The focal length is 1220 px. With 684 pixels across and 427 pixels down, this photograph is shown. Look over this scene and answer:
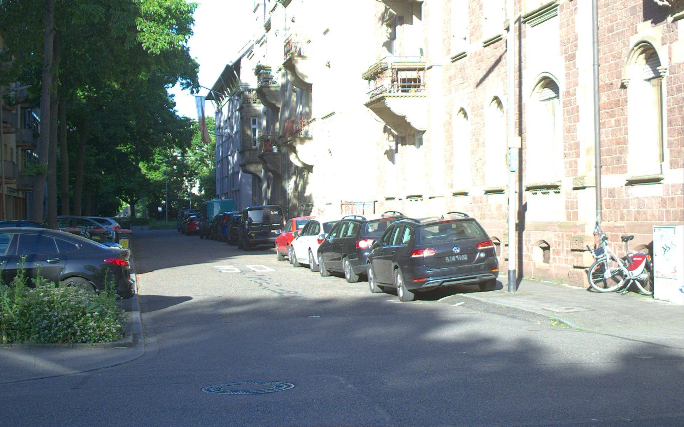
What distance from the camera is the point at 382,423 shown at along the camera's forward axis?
26.8 ft

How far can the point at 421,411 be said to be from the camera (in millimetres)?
8652

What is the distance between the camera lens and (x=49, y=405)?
30.3 feet

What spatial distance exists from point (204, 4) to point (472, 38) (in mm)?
9293

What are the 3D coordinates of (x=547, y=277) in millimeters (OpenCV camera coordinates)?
(4103, 1330, 24082)

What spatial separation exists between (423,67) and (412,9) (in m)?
3.06

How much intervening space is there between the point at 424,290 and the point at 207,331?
5.67 metres

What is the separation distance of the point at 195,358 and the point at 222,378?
2.41 m

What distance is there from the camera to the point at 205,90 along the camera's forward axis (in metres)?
69.7

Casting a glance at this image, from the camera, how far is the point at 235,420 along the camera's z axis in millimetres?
8434

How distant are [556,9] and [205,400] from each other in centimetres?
1580

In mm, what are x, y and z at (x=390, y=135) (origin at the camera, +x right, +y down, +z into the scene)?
(1686, -2423, 40359)

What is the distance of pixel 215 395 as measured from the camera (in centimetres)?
974

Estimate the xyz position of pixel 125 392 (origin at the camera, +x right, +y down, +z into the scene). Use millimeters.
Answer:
(-1746, 1488, 9973)

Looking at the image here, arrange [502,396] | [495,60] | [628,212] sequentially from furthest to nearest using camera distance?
[495,60]
[628,212]
[502,396]

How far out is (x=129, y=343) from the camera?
14.9 m

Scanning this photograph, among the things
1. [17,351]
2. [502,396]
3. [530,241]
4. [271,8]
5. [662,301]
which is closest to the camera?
[502,396]

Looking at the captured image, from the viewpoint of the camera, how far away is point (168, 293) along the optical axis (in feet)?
82.1

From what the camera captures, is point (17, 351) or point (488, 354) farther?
point (17, 351)

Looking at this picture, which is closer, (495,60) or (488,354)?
(488,354)

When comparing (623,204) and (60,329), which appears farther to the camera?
(623,204)

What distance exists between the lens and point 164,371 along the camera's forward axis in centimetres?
1199

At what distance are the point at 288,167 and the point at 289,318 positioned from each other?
46.4 metres
